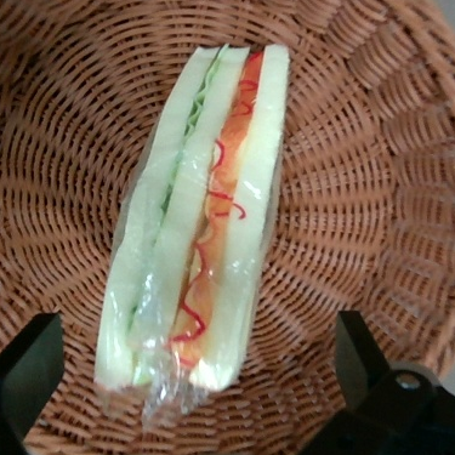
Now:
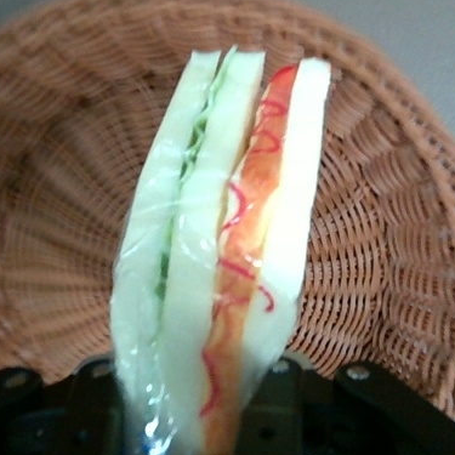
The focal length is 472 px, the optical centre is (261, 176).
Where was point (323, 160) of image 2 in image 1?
[343, 108]
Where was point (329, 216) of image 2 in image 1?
[341, 168]
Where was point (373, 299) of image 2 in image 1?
[370, 259]
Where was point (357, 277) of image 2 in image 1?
[357, 234]
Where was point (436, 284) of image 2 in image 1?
[440, 250]
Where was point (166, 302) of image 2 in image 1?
moved
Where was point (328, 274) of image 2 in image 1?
[330, 227]
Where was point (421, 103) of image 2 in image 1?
out of view
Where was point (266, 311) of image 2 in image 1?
moved
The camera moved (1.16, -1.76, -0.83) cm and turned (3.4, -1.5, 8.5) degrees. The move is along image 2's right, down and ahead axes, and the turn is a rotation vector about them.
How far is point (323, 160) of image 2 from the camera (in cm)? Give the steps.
In image 1: (343, 108)
Lens distortion: small
With the camera's turn undone = (343, 108) rotated by (-3.4, 1.5, -8.5) degrees = (346, 124)
Disparity in y = 124 − 160 = -36 px
Pixels from centre = 124 − 176 = -52 px
Depth = (focal length × move down − pixels from centre × move ahead) ÷ disparity = (472 × (-1.76) − (-52) × (-0.83)) ÷ (-36) = (-830.72 − 43.16) ÷ (-36) = -873.88 ÷ (-36) = 24.3 cm
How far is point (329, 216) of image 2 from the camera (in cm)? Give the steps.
In image 1: (341, 168)
Lens distortion: small
With the camera's turn undone = (341, 168) rotated by (-3.4, 1.5, -8.5) degrees = (354, 183)
Disparity in y = 183 − 216 = -33 px
Pixels from centre = 183 − 176 = 7 px
Depth = (focal length × move down − pixels from centre × move ahead) ÷ disparity = (472 × (-1.76) − 7 × (-0.83)) ÷ (-33) = (-830.72 − (-5.81)) ÷ (-33) = -824.91 ÷ (-33) = 25.0 cm
